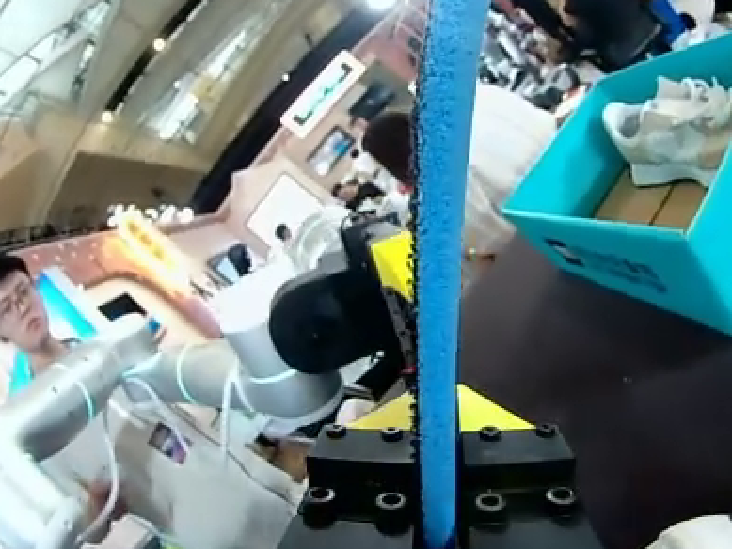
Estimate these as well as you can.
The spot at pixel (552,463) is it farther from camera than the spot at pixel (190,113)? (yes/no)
no
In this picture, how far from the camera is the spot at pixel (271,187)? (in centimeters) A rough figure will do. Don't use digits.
six hundred fifty centimetres
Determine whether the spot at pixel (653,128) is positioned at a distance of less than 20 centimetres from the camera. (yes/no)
no
